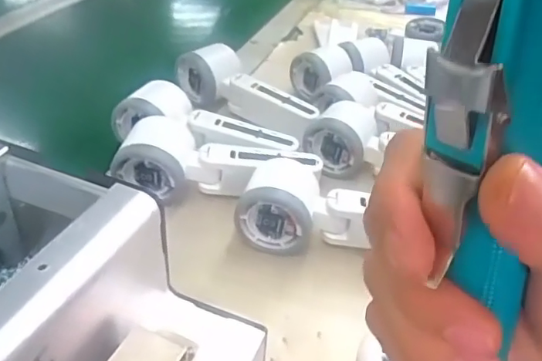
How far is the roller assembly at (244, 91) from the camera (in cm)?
54.7
